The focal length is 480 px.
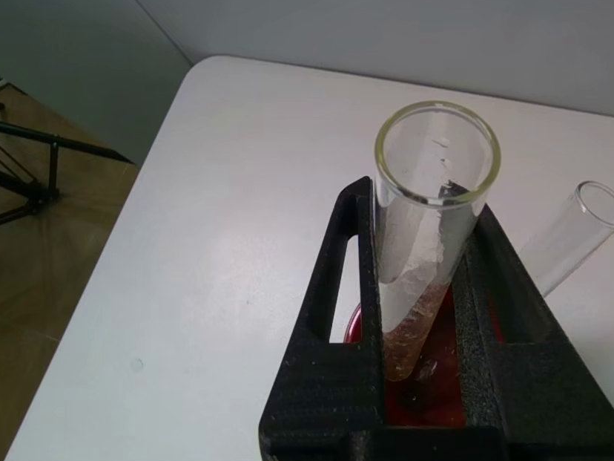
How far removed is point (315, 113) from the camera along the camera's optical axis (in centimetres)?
36.3

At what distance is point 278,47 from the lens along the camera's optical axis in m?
0.364

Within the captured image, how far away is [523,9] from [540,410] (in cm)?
23.5

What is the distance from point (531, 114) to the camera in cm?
31.0

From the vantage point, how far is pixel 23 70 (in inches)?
26.02

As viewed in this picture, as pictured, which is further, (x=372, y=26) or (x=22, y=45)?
(x=22, y=45)

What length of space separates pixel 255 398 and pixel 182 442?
54 millimetres

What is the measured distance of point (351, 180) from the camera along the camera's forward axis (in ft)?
1.102

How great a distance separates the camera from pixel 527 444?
0.208 feet

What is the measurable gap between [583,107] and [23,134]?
3.784 feet

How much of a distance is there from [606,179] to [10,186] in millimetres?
1419

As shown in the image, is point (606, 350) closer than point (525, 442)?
No

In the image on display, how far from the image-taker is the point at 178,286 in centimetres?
35.1

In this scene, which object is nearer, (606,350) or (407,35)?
(606,350)

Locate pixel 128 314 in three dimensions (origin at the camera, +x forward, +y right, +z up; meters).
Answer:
(0.356, -0.123, -0.058)

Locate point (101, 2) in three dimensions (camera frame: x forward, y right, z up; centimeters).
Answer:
(39.6, -16.2, 18.2)

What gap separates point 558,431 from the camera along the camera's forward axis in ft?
0.209

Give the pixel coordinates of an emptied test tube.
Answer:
(428, 224)
